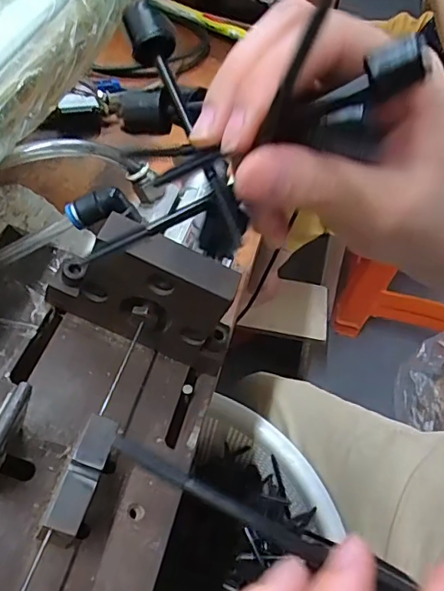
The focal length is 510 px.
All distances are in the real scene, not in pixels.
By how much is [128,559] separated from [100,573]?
0.01 metres

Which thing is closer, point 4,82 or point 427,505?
point 4,82

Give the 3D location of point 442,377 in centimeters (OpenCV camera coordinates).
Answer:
(34.5, 12.9, 79.0)

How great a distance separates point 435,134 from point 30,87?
0.657 feet

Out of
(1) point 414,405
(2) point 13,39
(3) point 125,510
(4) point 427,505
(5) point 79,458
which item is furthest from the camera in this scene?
(1) point 414,405

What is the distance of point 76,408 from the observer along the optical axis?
0.26 m

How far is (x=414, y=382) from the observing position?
2.603 feet

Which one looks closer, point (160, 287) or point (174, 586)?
point (160, 287)

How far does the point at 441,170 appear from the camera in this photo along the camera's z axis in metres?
0.18

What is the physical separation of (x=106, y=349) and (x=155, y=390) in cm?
3.6

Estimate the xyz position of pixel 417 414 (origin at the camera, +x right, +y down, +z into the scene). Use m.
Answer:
(0.300, 0.183, 0.772)

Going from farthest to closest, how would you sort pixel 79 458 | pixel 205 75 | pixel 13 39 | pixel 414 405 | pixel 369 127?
pixel 414 405
pixel 205 75
pixel 13 39
pixel 79 458
pixel 369 127

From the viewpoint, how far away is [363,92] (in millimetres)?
147

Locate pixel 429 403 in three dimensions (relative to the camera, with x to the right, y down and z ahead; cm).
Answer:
(32.0, 16.7, 77.8)

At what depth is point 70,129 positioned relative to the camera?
47.1 centimetres

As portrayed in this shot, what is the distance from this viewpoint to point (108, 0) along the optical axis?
1.121 feet

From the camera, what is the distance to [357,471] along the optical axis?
45.1cm

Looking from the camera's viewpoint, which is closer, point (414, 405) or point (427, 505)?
point (427, 505)

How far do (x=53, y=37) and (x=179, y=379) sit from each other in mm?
202

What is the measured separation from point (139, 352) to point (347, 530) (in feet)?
0.86

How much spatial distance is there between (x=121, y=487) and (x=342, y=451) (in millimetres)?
280

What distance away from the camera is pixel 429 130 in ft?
0.57

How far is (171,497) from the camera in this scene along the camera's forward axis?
25.3 cm
